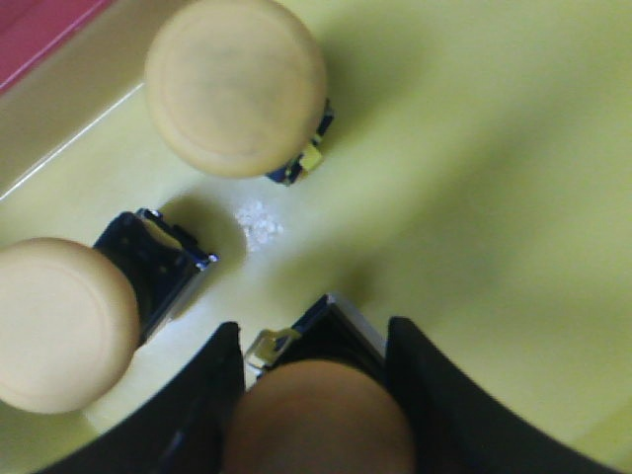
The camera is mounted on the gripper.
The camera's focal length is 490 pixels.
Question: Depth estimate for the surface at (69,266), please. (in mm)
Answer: 106 millimetres

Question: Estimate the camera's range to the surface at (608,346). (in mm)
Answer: 178 millimetres

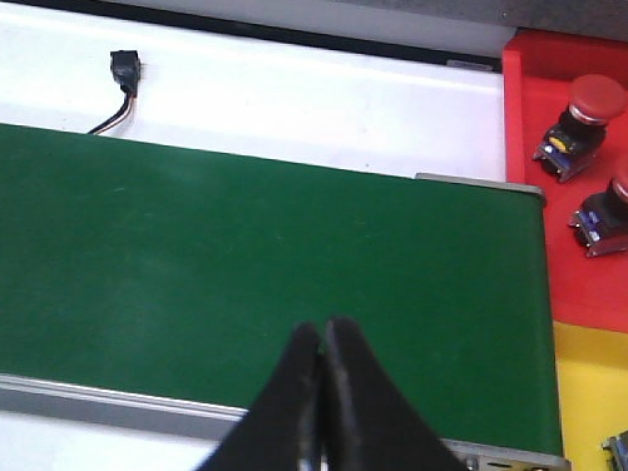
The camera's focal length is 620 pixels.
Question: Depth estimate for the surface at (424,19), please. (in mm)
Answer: 483 millimetres

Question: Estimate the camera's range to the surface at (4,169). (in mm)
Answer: 360 millimetres

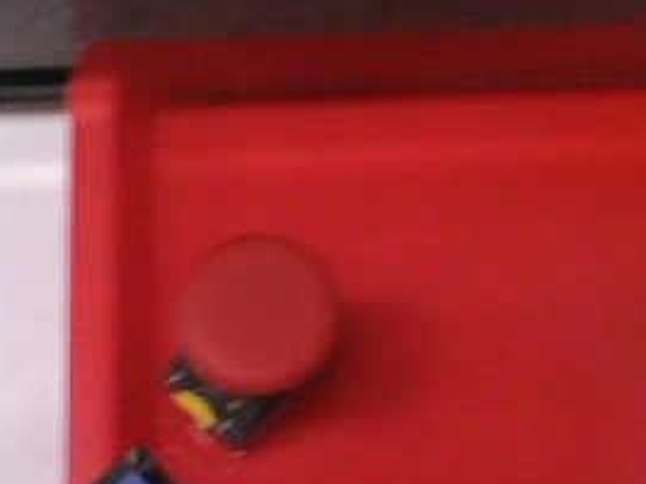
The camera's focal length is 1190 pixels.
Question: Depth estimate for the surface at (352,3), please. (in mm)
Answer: 315 millimetres

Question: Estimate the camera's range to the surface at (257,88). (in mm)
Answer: 363 millimetres

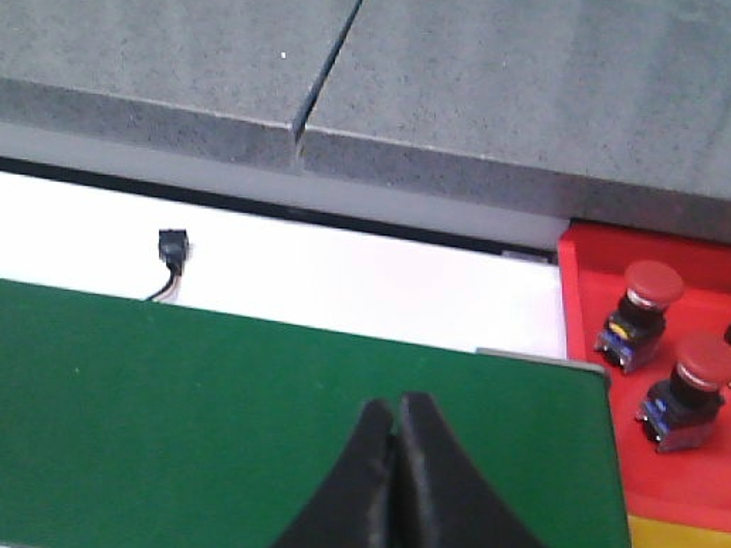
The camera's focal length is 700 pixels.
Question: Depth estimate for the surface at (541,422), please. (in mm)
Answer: 372 millimetres

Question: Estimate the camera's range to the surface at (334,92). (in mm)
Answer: 563 millimetres

